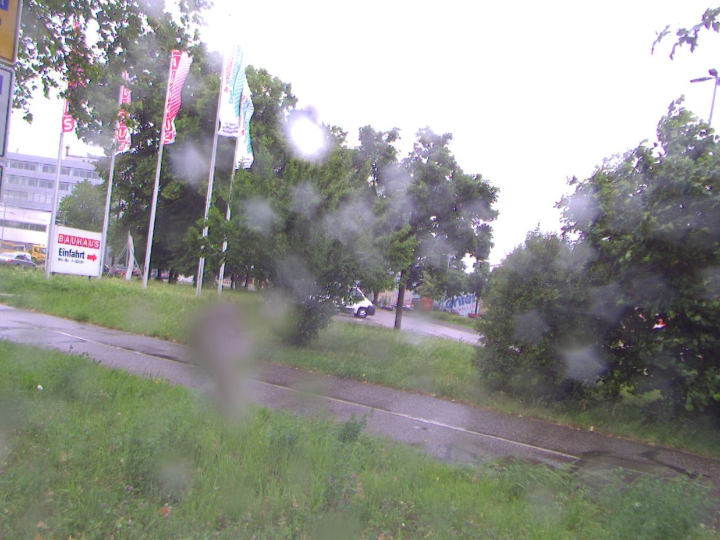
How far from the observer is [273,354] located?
11.3 metres

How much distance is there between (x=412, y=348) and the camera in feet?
45.6

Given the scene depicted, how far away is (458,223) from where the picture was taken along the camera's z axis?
1876 centimetres

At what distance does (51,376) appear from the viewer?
6.22 meters

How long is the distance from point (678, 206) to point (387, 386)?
5.22 metres

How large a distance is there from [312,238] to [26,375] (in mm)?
8219

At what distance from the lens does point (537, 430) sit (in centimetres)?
784

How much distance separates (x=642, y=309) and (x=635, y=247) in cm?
95

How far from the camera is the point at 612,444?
7632 mm

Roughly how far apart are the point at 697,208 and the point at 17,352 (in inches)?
387

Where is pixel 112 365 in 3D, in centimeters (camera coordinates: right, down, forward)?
(-359, 133, 813)

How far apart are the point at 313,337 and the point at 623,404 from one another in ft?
21.8

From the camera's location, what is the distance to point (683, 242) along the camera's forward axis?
8655 millimetres

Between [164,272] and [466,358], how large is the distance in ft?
149

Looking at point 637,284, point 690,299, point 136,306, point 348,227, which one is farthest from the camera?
point 136,306

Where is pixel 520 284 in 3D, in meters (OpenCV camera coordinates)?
(2.73, 0.25, 9.95)

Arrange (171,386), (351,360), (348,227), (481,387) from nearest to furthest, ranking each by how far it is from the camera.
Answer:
(171,386)
(481,387)
(351,360)
(348,227)

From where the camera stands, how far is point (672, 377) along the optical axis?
889 centimetres

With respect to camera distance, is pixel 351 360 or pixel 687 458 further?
pixel 351 360

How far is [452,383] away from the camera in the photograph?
1087 cm

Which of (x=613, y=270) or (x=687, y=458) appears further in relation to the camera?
(x=613, y=270)

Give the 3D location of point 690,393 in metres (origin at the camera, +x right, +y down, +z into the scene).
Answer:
(5.02, 1.81, 8.79)
